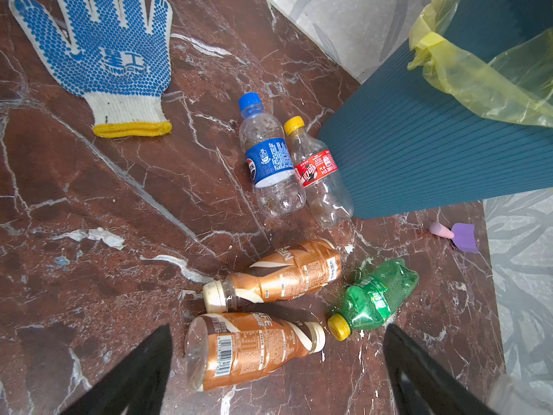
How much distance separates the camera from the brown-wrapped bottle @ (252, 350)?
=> The brown-wrapped bottle @ (252, 350) sits 21.7 cm from the camera.
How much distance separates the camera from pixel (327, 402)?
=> Pixel (327, 402) sits 31.0 cm from the camera.
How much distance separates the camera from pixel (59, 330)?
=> Pixel (59, 330) sits 19.9 cm from the camera.
